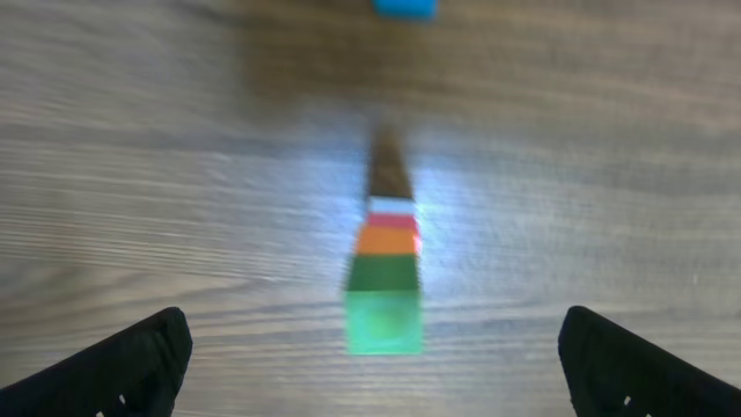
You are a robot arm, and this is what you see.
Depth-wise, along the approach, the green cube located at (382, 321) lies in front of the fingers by 2.0 centimeters.
